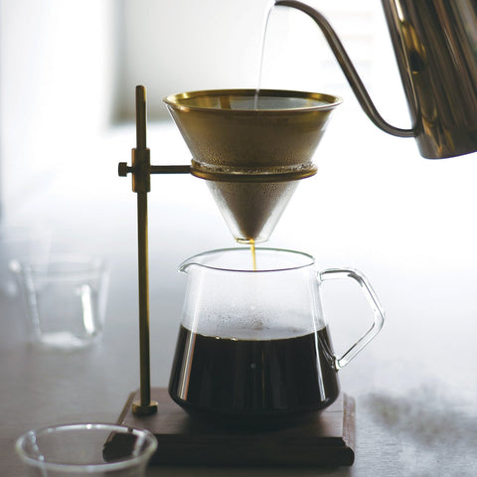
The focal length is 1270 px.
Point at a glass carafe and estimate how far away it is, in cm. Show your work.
Position in the image: (258, 335)
Edges: (169, 391), (362, 275)
Size in pixels = sqrt((362 - 169)^2 + (391 - 275)^2) = 225 px
True size: about 14.4 cm
Depth = focal length * true size / size in pixels = 1270 * 14.4 / 225 = 81.3 cm
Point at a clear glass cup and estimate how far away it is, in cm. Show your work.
Position in the image: (64, 299)
Edges: (54, 254), (75, 349)
Size in pixels = sqrt((75 - 54)^2 + (349 - 254)^2) = 97 px
True size: about 8.0 cm
Depth = focal length * true size / size in pixels = 1270 * 8.0 / 97 = 104.7 cm
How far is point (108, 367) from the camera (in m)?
1.00
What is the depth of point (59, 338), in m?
1.05
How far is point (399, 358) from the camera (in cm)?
102.6
